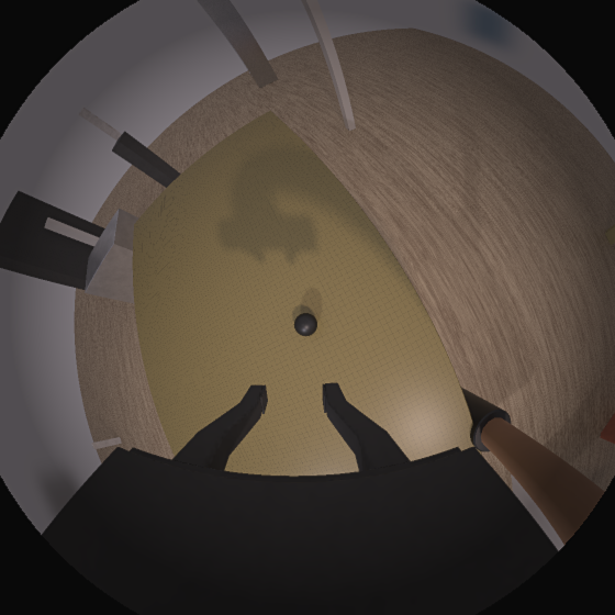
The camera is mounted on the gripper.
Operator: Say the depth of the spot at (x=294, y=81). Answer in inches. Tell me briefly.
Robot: The spot at (x=294, y=81) sits 60 in from the camera.
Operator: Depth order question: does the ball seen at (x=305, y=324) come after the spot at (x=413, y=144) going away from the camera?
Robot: Nope.
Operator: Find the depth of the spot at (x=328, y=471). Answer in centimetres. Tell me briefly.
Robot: The spot at (x=328, y=471) is at a depth of 35 cm.
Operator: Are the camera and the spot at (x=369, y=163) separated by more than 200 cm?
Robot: Nope.
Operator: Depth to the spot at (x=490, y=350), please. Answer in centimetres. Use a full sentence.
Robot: From the lens, the spot at (x=490, y=350) is about 75 cm away.
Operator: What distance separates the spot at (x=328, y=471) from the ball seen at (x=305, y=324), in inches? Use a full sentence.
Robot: In the real scene, the spot at (x=328, y=471) and the ball seen at (x=305, y=324) are separated by 12 in, point to point.
